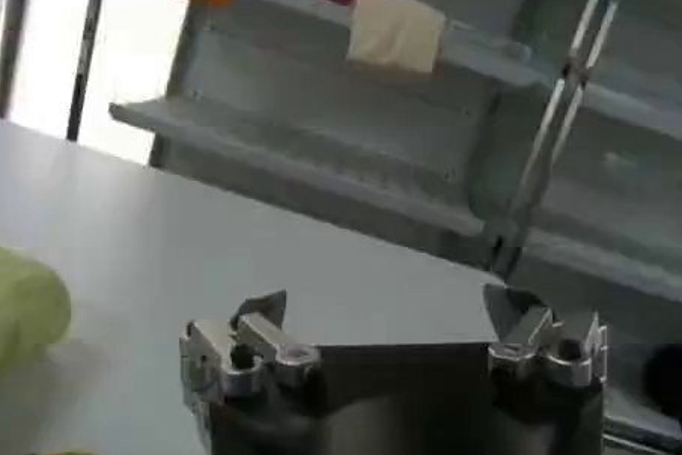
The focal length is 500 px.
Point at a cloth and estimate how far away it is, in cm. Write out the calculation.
Location: (396, 24)
Edges: (353, 21), (438, 40)
Span in the image = sqrt((438 - 353)**2 + (40 - 21)**2) = 87 px
Real span ~ 19.0 cm
Depth = focal length * real span / span in the image = 500 * 19.0 / 87 = 109.2 cm
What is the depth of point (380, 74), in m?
1.47
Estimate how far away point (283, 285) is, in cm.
43.9
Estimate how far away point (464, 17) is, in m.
1.46
